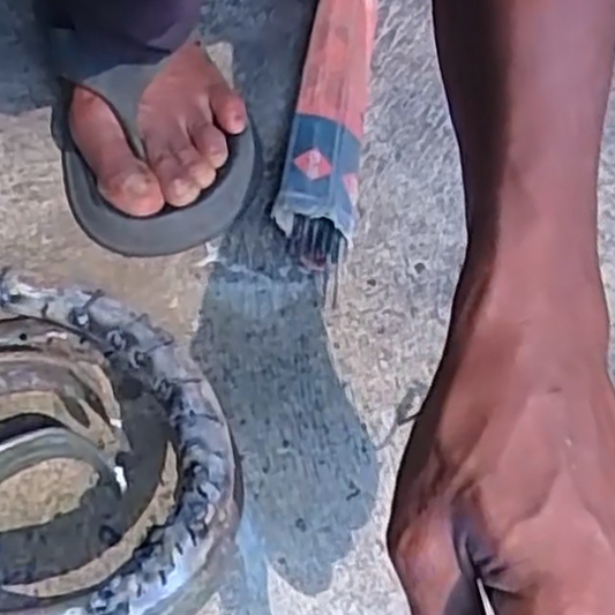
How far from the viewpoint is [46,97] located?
0.555 meters

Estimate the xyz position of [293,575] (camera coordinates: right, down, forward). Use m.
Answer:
(-0.006, 0.119, 0.396)

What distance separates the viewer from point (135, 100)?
1.588ft

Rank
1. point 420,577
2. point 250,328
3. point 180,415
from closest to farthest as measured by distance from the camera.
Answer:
point 420,577 < point 180,415 < point 250,328

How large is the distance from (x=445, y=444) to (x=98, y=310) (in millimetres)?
181

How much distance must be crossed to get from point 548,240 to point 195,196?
25.2 centimetres

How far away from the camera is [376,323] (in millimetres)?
475

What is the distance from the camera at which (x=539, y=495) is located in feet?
0.768

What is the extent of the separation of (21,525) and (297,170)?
0.230 meters

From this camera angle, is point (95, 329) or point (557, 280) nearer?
point (557, 280)

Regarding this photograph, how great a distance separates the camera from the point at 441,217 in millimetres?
519

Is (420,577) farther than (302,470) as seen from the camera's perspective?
No

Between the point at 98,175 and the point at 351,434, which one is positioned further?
the point at 98,175

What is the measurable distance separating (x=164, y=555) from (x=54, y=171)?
0.923 ft

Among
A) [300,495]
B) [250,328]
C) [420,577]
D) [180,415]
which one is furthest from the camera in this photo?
[250,328]

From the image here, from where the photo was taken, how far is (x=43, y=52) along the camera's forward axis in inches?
22.62

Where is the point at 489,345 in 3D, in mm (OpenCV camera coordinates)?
(53, 11, 257)

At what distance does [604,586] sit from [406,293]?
27.4 cm

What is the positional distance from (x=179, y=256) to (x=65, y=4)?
5.80 inches

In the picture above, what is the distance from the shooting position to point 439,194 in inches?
20.85

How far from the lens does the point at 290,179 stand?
48.2cm

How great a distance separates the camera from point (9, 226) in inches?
19.44

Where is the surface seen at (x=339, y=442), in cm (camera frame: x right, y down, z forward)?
(1.6, 6.6, 43.3)
